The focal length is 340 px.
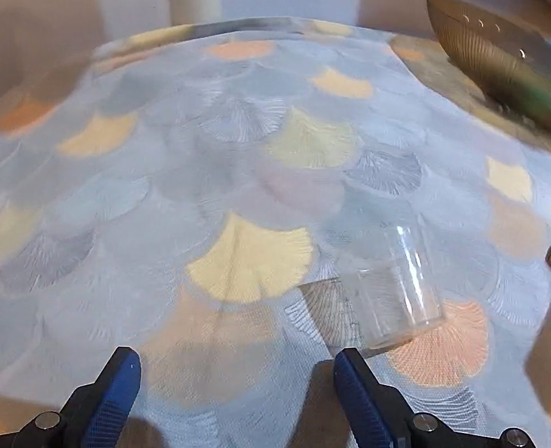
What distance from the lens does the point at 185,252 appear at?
0.145 m

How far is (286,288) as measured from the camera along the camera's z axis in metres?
0.138

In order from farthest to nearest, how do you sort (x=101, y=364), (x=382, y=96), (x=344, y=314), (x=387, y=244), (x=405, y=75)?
(x=405, y=75)
(x=382, y=96)
(x=387, y=244)
(x=344, y=314)
(x=101, y=364)

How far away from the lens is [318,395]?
0.362 feet

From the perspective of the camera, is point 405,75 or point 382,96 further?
point 405,75

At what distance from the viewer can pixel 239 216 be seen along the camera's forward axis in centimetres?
16.1

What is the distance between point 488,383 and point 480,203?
11.0cm

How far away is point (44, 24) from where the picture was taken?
25.7 centimetres

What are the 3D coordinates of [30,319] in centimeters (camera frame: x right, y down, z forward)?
(-10.5, 3.9, 11.5)

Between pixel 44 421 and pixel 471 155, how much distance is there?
269 mm

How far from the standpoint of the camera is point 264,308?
13.1cm

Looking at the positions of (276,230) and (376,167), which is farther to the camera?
(376,167)

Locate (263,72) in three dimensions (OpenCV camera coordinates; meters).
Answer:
(-0.006, -0.114, 0.239)

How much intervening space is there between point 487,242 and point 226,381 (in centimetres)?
15.3

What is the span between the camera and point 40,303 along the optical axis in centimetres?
12.0

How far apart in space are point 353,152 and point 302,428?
0.152 metres

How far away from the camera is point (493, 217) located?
0.581ft

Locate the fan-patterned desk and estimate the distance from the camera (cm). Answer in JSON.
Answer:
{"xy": [238, 160], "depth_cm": 18.7}
